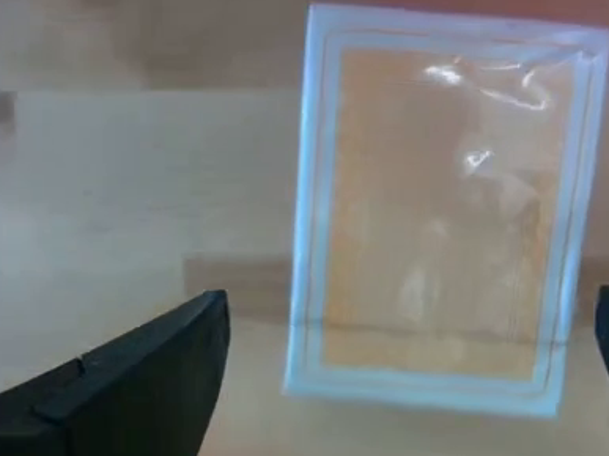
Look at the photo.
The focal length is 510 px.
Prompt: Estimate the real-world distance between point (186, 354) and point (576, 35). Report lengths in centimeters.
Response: roughly 10.2 centimeters

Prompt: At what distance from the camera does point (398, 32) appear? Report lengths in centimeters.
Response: roughly 11.2 centimeters

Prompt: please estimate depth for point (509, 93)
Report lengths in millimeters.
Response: roughly 110 millimeters

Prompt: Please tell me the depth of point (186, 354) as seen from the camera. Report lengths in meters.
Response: roughly 0.089 meters

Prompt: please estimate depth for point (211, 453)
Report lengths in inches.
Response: roughly 6.1 inches

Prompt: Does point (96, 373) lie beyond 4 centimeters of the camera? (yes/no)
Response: yes

